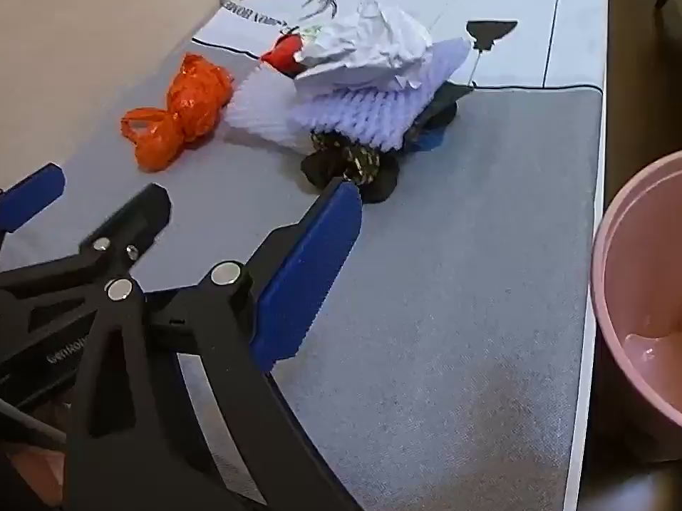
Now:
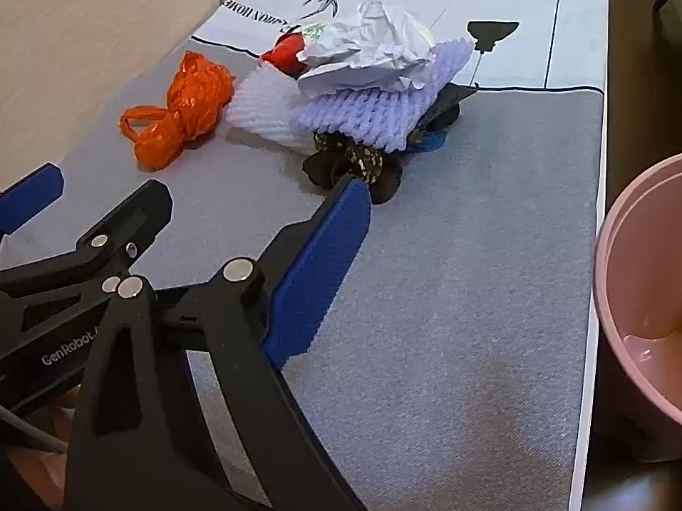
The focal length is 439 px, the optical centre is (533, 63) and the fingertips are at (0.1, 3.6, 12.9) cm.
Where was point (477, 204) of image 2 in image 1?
[473, 203]
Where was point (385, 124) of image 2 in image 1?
[381, 123]
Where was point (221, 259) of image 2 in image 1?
[211, 262]
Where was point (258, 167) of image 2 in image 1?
[256, 167]
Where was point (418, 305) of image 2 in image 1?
[413, 305]
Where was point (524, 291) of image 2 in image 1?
[519, 292]
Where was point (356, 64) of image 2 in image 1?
[352, 64]
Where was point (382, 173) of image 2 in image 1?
[379, 172]
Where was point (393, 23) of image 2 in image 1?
[389, 23]
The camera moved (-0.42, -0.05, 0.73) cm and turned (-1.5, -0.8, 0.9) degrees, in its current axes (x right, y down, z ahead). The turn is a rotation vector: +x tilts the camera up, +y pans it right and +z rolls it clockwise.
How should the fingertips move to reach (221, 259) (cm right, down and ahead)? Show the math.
Match in image 1: (211, 262)
Lens distortion: too large to triangulate
Estimated depth: about 20.4 cm
Right of the camera: about -19.7 cm
Down from the camera: about 12.4 cm
Offset = (right, down, depth) - fingertips = (-19.7, 12.4, 20.4) - (0.1, 3.6, 12.9) = (-19.8, 8.8, 7.5) cm
If I closed now, would that point be between the fingertips? no
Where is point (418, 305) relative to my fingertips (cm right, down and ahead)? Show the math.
Match in image 1: (413, 305)
Lens distortion: too large to triangulate
Estimated depth: about 20.5 cm
Right of the camera: about -6.2 cm
Down from the camera: about 13.0 cm
Offset = (right, down, depth) - fingertips = (-6.2, 13.0, 20.5) - (0.1, 3.6, 12.9) = (-6.3, 9.4, 7.6) cm
If I closed now, would that point be between the fingertips? no
